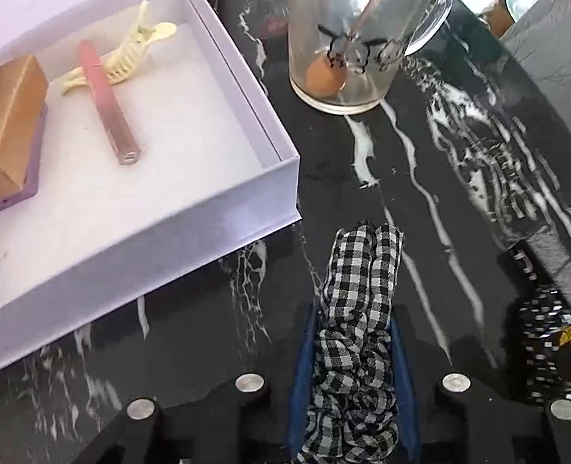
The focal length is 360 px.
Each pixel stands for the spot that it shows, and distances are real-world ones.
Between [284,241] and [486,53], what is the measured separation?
0.907 feet

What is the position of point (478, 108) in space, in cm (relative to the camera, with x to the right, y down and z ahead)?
(15.2, -10.0, 24.7)

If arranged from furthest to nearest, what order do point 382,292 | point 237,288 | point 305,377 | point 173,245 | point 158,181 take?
point 158,181, point 237,288, point 173,245, point 382,292, point 305,377

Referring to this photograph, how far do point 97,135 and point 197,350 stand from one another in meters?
0.163

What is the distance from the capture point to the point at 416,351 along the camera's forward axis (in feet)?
0.296

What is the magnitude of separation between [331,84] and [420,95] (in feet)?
0.284

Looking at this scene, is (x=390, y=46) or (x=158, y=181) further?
(x=158, y=181)

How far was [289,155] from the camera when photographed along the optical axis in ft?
0.537

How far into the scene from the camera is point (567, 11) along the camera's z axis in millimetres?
311

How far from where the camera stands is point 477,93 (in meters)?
0.255

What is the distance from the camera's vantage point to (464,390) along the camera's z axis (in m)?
0.070

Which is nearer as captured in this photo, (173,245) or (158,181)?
(173,245)

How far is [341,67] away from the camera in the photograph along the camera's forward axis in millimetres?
192

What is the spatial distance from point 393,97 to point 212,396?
24.1 cm

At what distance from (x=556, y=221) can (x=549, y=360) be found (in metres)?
0.112

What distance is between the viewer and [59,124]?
0.233m

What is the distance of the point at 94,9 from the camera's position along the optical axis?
0.222 meters

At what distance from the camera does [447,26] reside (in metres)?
0.297

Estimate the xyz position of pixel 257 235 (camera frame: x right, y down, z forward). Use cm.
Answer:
(-1.6, 0.2, 20.0)

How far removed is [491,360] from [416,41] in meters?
0.226

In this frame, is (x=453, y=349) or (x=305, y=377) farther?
(x=453, y=349)

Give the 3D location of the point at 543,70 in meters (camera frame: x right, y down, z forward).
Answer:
(0.352, -0.230, 0.372)

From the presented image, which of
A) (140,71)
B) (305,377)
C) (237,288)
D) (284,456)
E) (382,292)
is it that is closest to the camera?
(284,456)
